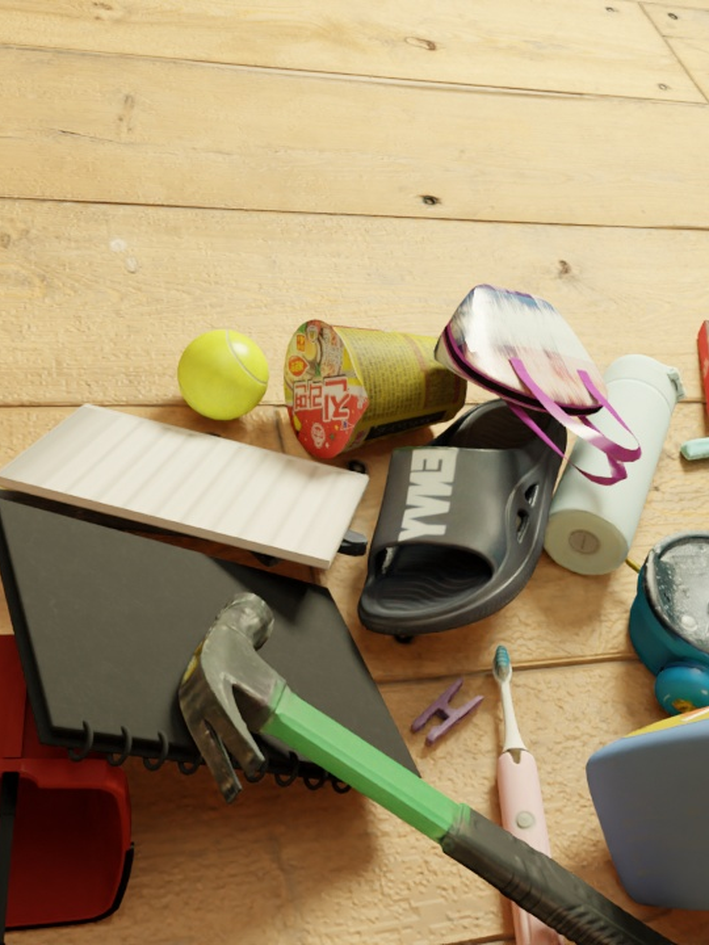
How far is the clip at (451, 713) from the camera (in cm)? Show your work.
Opposite edges: (425, 744), (482, 695)
Physical size across the line of sight: about 4.7 cm
Size in pixels = sqrt((482 - 425)^2 + (744 - 695)^2) = 75 px
Focal length: about 1200 px
Distance from the camera = focal length * physical size / size in pixels = 1200 * 4.7 / 75 = 75.2 cm
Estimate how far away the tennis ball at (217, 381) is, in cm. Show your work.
Opposite edges: (176, 375), (269, 375)
Physical size across the line of sight: about 6.7 cm
Size in pixels = 269 - 176 = 93 px
Distance from the camera = focal length * physical size / size in pixels = 1200 * 6.7 / 93 = 86.5 cm
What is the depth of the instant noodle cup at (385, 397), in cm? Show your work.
Opposite edges: (283, 388), (465, 388)
Physical size across the line of sight: about 13.6 cm
Size in pixels = 465 - 283 = 182 px
Distance from the camera = focal length * physical size / size in pixels = 1200 * 13.6 / 182 = 89.7 cm
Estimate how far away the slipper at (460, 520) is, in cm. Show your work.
Opposite edges: (495, 399), (441, 631)
Physical size across the line of sight: about 16.4 cm
Size in pixels = sqrt((495 - 441)^2 + (631 - 399)^2) = 238 px
Distance from the camera = focal length * physical size / size in pixels = 1200 * 16.4 / 238 = 82.7 cm
